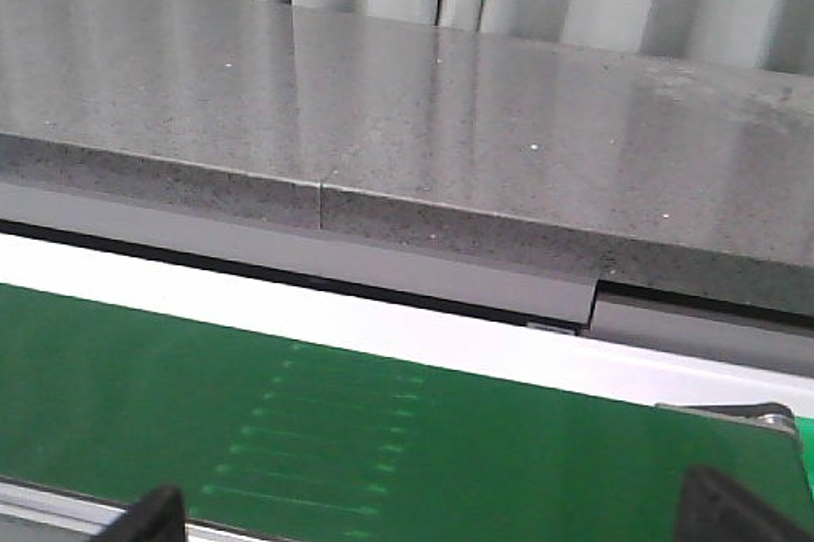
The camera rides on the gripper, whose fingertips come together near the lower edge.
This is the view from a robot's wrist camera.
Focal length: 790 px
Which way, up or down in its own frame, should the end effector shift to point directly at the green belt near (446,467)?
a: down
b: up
a: down
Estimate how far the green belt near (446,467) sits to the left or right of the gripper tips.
6 millimetres right
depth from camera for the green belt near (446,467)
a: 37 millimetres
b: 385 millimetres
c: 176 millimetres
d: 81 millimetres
b: 385 millimetres
